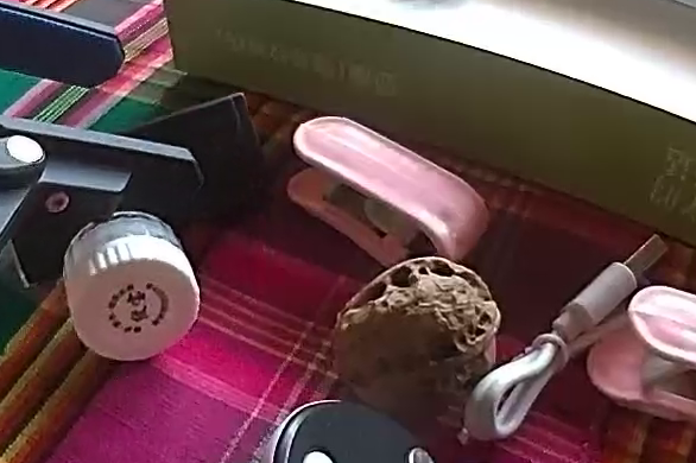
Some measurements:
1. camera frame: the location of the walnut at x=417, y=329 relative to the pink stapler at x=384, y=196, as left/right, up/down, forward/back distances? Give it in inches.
right by 0.2 inches; down by 1.1 inches; back by 1.0 inches
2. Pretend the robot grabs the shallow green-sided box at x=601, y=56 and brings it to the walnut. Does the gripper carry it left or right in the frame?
left
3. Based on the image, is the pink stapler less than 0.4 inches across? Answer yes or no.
no
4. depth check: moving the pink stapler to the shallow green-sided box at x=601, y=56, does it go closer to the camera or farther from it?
farther
